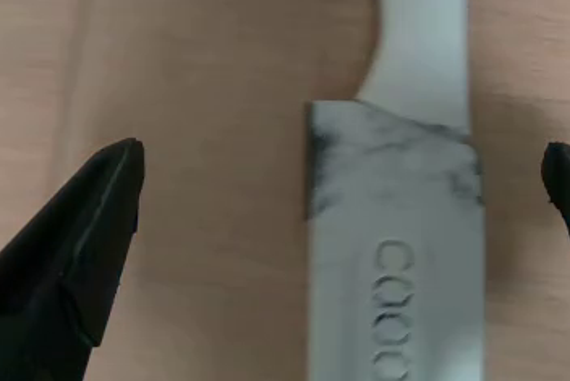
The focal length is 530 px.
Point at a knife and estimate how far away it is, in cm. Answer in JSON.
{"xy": [395, 203], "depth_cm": 15.3}
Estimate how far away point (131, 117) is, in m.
0.172
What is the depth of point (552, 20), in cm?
17.9
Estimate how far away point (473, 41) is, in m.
0.177
